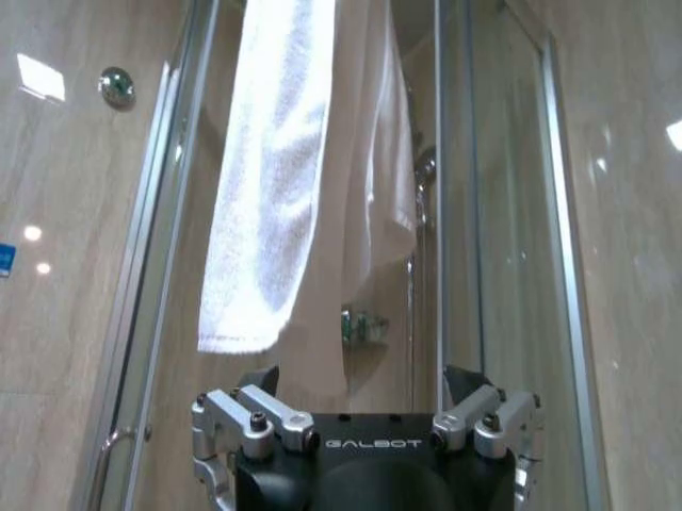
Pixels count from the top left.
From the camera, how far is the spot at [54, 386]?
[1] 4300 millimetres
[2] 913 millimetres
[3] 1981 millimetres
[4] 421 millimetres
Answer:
[2]
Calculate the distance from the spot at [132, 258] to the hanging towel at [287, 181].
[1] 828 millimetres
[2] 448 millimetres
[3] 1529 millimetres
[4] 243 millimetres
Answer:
[1]
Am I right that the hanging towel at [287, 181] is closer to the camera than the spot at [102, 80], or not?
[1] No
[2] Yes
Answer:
[2]
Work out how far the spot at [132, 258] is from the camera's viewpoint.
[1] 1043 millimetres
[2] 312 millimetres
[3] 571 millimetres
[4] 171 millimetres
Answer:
[1]
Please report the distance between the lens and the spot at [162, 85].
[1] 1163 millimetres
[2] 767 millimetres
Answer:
[1]
